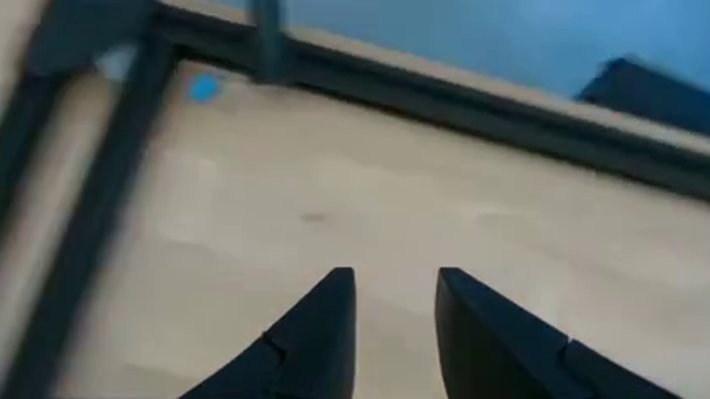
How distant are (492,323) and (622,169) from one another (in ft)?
0.831

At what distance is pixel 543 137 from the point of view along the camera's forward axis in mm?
298

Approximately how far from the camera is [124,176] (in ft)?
0.910

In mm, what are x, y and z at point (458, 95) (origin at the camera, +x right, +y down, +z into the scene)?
(55, -55, 292)

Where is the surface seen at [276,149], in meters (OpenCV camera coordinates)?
(-0.043, -0.027, 0.297)

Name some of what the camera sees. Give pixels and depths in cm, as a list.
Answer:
- black metal frame rail (462, 102): 29.6 cm

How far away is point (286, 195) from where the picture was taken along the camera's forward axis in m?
0.292

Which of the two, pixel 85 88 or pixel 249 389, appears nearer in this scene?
pixel 249 389

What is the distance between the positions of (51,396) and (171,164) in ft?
0.424

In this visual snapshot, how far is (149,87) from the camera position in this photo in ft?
0.930

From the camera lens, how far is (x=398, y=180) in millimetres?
298

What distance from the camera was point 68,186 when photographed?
0.287m

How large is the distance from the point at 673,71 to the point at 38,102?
4.464ft

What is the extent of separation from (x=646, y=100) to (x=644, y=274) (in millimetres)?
484

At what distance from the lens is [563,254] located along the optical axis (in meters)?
0.295

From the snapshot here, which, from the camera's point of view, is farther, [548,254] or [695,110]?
[695,110]

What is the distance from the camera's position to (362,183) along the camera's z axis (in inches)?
11.66

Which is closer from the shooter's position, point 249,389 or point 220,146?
point 249,389
